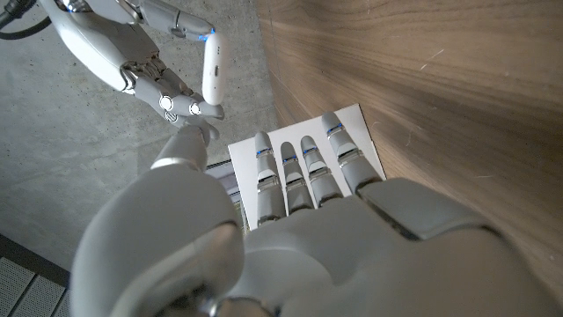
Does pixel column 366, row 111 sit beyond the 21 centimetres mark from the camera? Yes.
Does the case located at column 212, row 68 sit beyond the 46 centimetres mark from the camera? No.
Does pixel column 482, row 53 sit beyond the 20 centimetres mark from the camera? No.
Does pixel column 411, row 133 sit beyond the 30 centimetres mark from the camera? No.
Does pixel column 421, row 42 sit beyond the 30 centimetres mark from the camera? No.
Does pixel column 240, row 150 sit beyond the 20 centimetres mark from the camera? Yes.
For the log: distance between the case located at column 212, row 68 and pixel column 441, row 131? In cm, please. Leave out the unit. 21.7
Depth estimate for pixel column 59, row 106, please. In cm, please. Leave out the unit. 77.3
